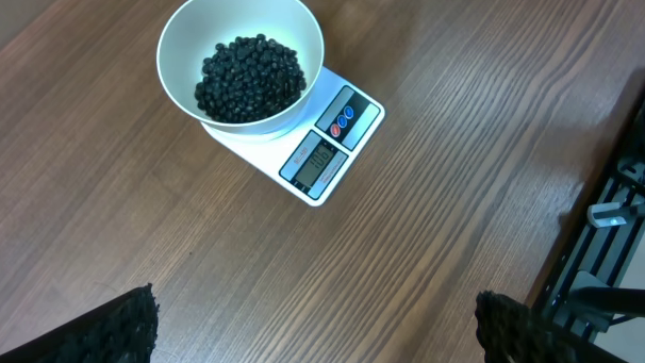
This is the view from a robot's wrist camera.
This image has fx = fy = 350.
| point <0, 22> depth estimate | 468 mm |
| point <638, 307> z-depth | 304 mm |
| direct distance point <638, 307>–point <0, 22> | 804 mm |
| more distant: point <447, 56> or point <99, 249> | point <447, 56> |
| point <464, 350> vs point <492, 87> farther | point <492, 87> |
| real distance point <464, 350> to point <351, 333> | 125 mm |
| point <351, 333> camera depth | 374 mm |
